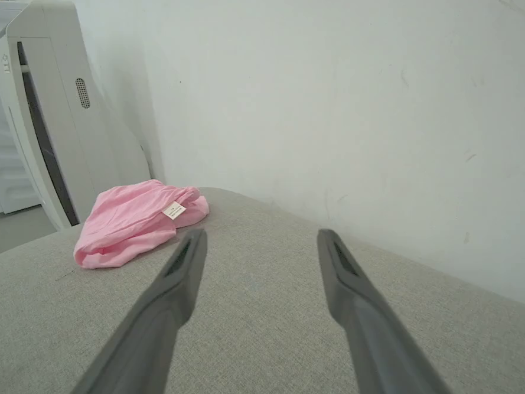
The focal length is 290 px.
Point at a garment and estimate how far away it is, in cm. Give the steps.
Pixel: (133, 222)
Endpoints: (74, 249), (191, 186)
Size in pixels = √((191 − 74)² + (249 − 186)²) = 133 px
Real size ≈ 18.1 cm
Distance = focal length × real size / size in pixels = 290 × 18.1 / 133 = 39.5 cm
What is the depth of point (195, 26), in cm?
73.5
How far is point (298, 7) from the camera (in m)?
0.528
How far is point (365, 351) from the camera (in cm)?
7.0
